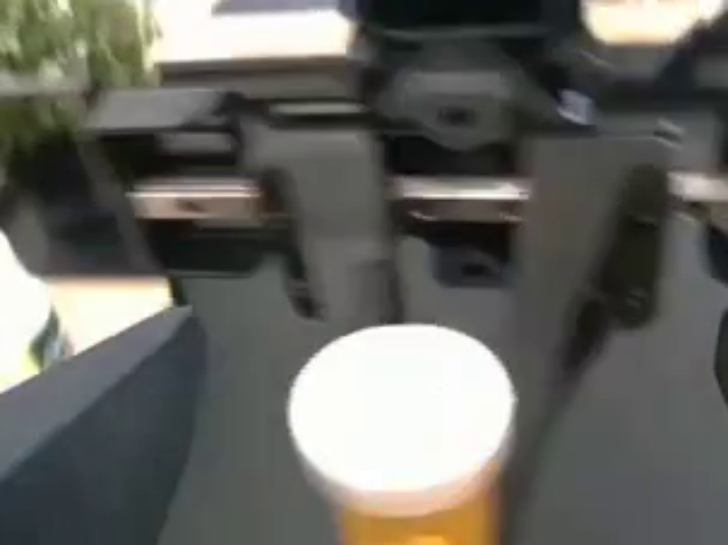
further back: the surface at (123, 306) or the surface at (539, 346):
The surface at (123, 306).
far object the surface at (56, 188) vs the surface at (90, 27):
The surface at (56, 188).
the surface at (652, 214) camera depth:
16.2 cm.
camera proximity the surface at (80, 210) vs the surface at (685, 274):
The surface at (685, 274).
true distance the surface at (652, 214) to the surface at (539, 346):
3.9 cm.
